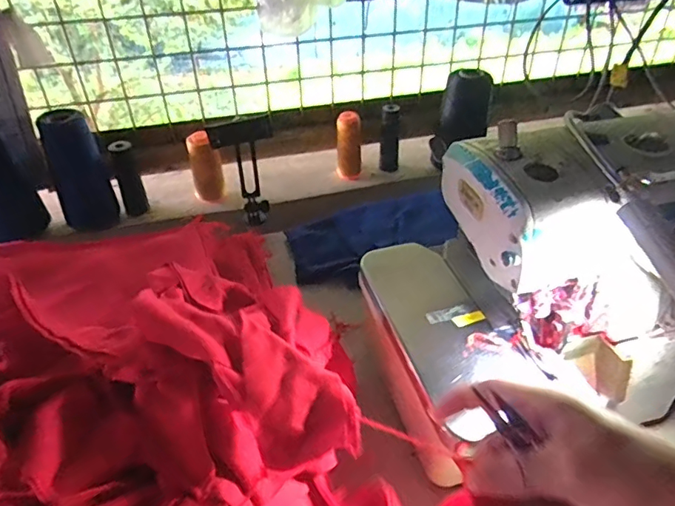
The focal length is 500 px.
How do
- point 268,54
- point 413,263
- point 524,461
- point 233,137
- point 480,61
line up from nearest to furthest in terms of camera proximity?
point 524,461 < point 413,263 < point 233,137 < point 268,54 < point 480,61

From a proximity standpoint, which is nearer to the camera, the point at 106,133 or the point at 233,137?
the point at 233,137

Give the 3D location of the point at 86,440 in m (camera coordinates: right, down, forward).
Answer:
(-0.161, 0.121, 0.324)

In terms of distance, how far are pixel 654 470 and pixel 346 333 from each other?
1.176 ft

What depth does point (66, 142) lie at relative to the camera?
72.3 cm

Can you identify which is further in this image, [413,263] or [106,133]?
[106,133]

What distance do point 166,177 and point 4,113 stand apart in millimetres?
249

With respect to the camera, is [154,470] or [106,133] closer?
[154,470]

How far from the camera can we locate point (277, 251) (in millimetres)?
654

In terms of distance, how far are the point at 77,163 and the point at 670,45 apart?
106.2 centimetres

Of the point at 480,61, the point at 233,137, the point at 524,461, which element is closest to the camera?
the point at 524,461

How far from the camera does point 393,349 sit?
417mm

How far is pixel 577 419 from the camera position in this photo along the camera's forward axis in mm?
252

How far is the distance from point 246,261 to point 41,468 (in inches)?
11.94

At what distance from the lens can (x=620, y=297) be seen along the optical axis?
0.372 meters

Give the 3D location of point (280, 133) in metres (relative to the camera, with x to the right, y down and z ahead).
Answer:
(-0.099, -0.207, 0.874)

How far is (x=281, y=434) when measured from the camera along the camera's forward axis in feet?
1.016

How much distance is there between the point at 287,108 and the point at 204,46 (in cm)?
16.1

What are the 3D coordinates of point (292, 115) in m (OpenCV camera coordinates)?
(-0.077, -0.235, 0.863)

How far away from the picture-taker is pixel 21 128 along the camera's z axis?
746 mm

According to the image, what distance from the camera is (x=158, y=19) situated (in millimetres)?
736

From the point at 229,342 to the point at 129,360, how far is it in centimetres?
6.7

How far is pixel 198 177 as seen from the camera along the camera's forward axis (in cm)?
82.0
